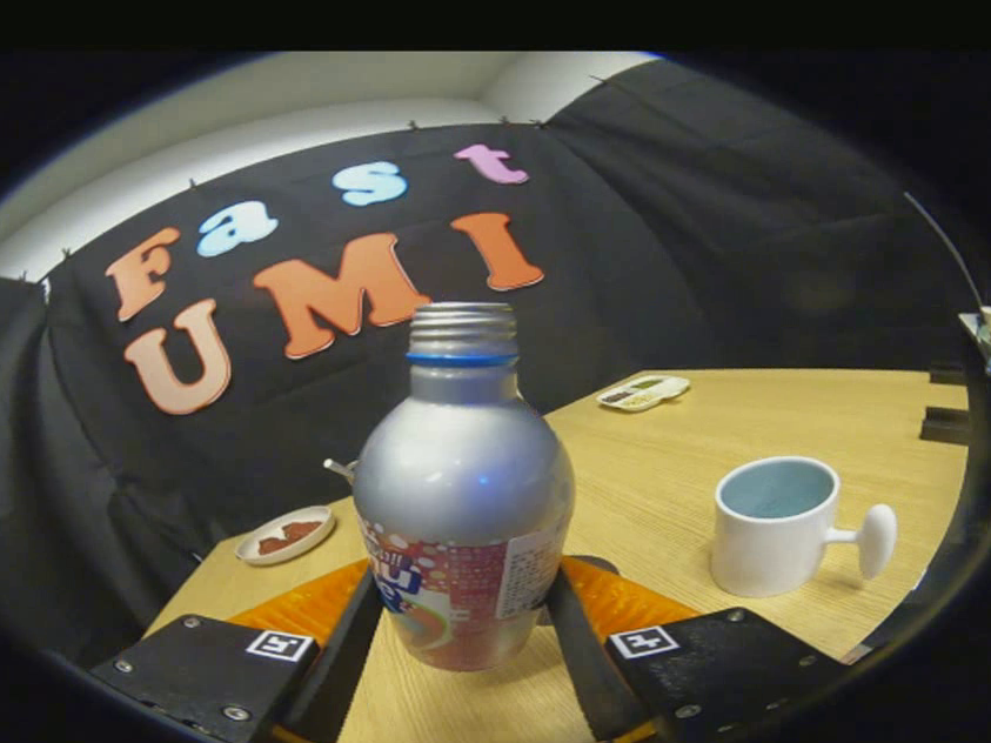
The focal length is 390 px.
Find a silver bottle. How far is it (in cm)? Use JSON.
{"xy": [466, 468], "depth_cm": 8.9}
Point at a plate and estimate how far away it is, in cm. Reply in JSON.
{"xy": [308, 515], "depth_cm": 67.0}
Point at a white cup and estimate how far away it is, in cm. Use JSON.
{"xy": [778, 492], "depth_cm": 15.6}
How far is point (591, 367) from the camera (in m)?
0.82
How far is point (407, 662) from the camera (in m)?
0.23
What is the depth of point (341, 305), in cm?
72.2
